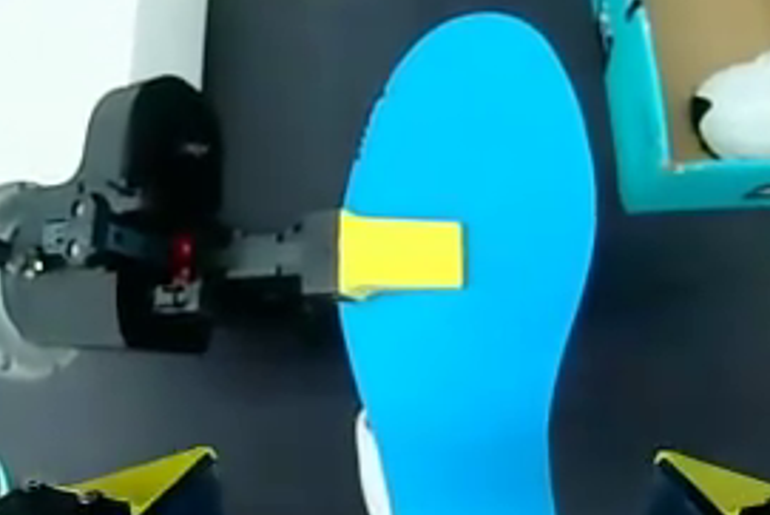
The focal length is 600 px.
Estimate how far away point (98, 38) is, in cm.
45.2
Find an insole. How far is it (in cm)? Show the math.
Pixel: (475, 135)
Edges: (346, 350), (559, 356)
Apparent size = sqrt((559 - 346)^2 + (356 - 350)^2) = 213 px
Real size ≈ 7.2 cm
Distance from the camera = focal length * real size / apparent size = 600 * 7.2 / 213 = 20.3 cm
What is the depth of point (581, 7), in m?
0.552
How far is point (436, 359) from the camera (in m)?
0.198
